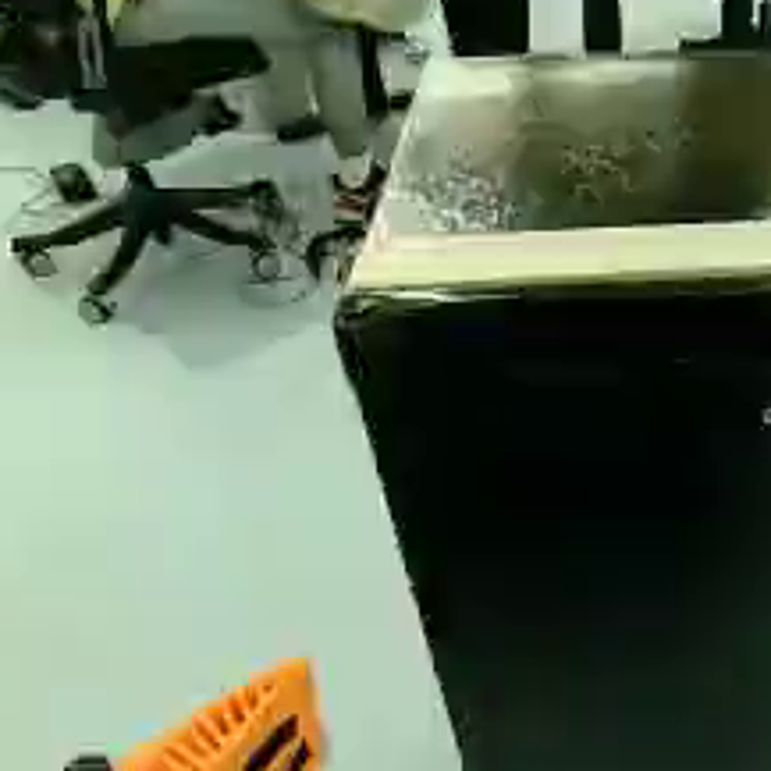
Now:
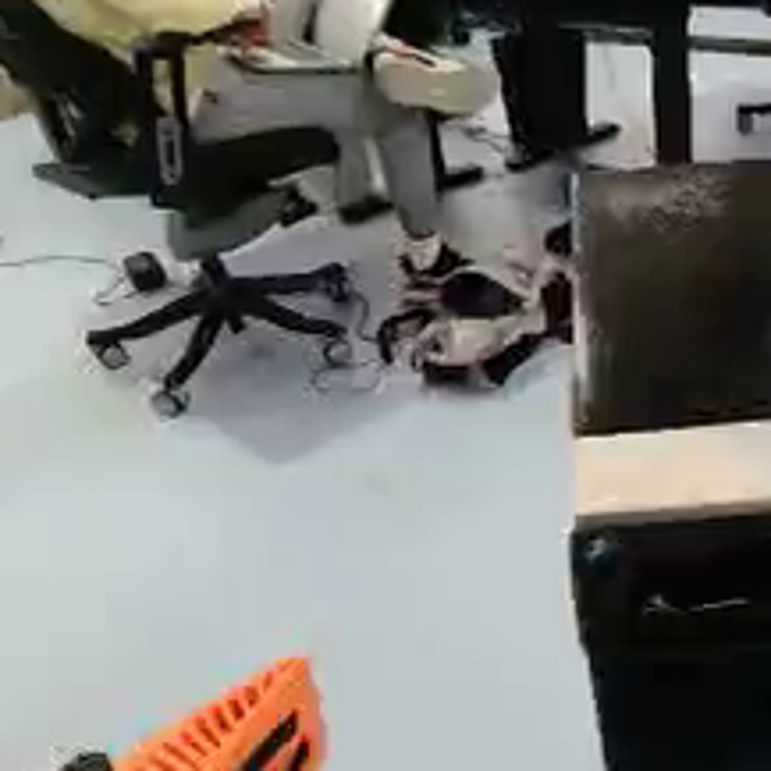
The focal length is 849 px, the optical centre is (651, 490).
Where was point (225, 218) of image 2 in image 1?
[148, 125]
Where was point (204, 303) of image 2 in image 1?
[130, 214]
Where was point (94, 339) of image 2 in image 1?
[18, 246]
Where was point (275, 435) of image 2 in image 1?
[201, 344]
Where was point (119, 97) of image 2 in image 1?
out of view
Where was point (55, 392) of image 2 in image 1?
out of view
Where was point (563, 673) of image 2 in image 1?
hidden
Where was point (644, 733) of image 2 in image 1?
[424, 465]
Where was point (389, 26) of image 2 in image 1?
out of view
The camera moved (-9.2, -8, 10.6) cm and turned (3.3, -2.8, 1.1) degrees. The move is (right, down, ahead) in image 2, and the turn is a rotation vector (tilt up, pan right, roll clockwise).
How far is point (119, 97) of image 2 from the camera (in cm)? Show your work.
Match in image 1: out of view, so can't triangulate
Depth ~ 145.7 cm
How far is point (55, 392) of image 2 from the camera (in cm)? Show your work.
Match in image 1: out of view, so can't triangulate
Depth ~ 205.9 cm
